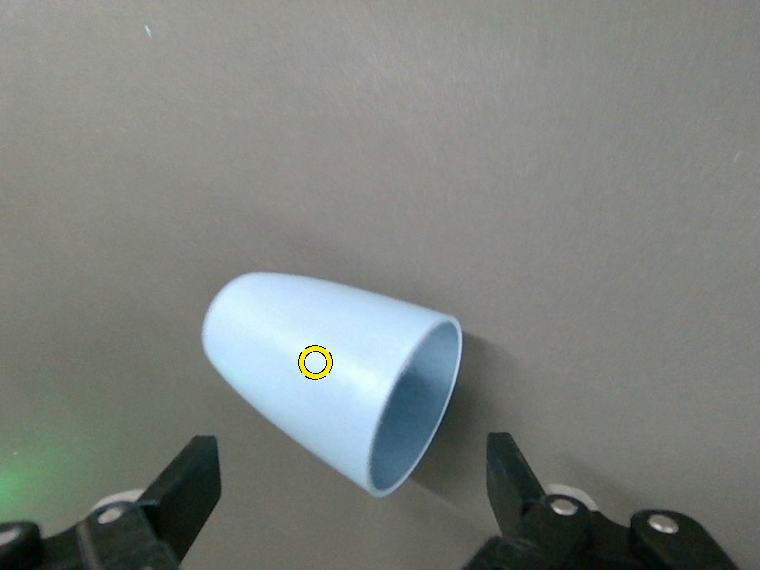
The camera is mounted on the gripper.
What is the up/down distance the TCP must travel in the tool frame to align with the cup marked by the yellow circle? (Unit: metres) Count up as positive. +0.035
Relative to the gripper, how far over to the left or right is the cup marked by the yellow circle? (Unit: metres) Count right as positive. -0.015
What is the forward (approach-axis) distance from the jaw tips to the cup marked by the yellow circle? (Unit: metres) 0.008
